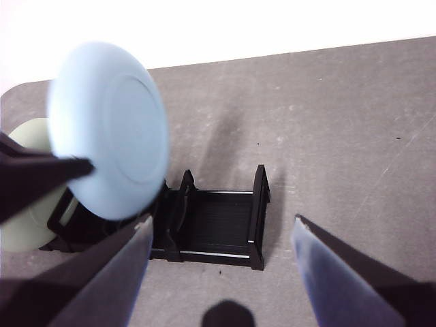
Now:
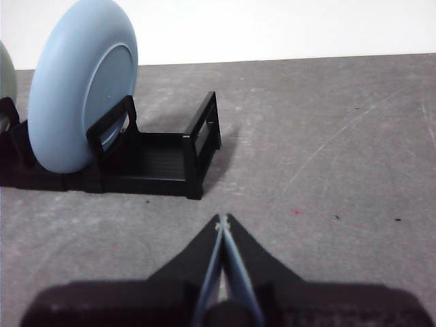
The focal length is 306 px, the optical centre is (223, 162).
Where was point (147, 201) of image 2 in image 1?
[220, 272]
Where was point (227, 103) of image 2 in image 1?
[268, 132]
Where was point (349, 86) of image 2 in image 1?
[390, 99]
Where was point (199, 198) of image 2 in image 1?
[262, 269]
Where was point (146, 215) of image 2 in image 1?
[222, 288]
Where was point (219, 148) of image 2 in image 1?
[269, 201]
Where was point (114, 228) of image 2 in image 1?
[200, 303]
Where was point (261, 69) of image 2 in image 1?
[295, 70]
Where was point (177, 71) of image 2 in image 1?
[210, 77]
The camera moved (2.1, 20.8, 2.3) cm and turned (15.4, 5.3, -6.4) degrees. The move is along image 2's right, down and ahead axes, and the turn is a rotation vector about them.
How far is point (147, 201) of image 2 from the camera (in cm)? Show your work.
Same point in image 1: (220, 272)
Lens distortion: small
Without the rotation = (220, 272) rotated by (-15.4, -5.3, 6.4) degrees = (169, 376)
Disparity in y = 376 - 201 = 175 px
Pixels from centre = 376 - 162 = 214 px
Depth = (focal length * move down - pixels from centre * move ahead) / disparity = (306 * 20.8 - 214 * 2.3) / 175 = (6364.8 - 492.2) / 175 = 5872.6 / 175 = 33.6 cm
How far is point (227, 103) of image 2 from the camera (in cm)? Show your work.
Same point in image 1: (268, 132)
Lens distortion: small
Without the rotation = (268, 132) rotated by (-15.4, -5.3, 6.4) degrees = (238, 218)
Disparity in y = 218 - 103 = 115 px
Pixels from centre = 218 - 162 = 56 px
Depth = (focal length * move down - pixels from centre * move ahead) / disparity = (306 * 20.8 - 56 * 2.3) / 115 = (6364.8 - 128.8) / 115 = 6236 / 115 = 54.2 cm
